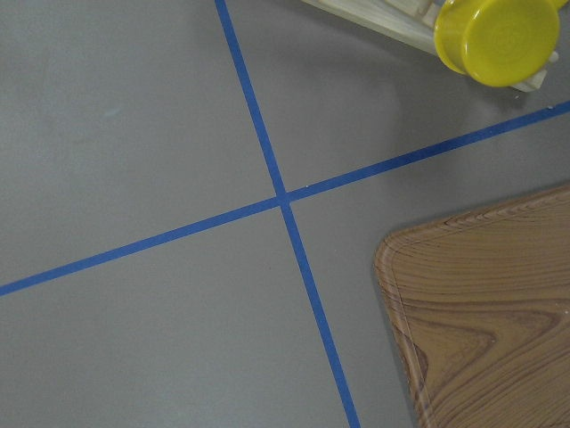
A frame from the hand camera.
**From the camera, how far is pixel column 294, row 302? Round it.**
approximately 16in

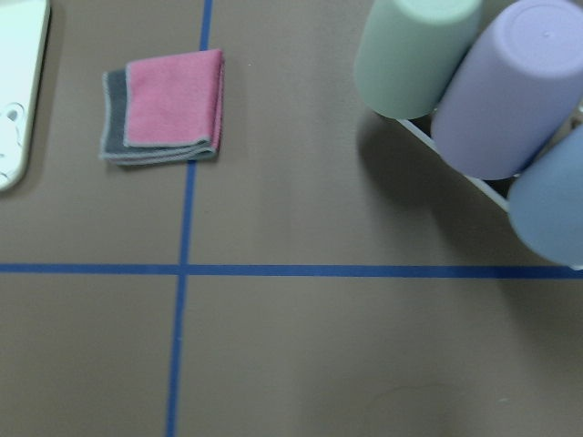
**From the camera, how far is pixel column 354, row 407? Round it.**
approximately 14in

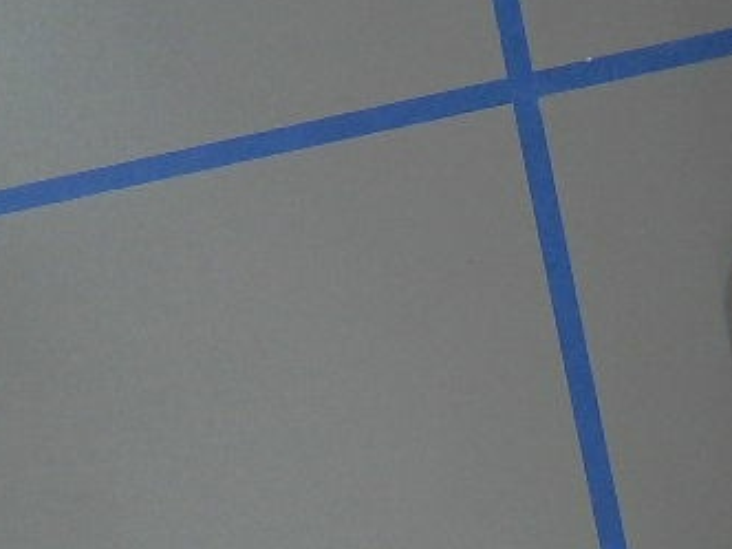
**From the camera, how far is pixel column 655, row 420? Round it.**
approximately 15in

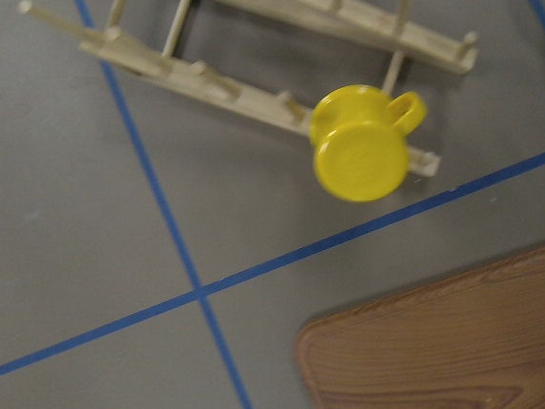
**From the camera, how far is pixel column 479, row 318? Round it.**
approximately 15in

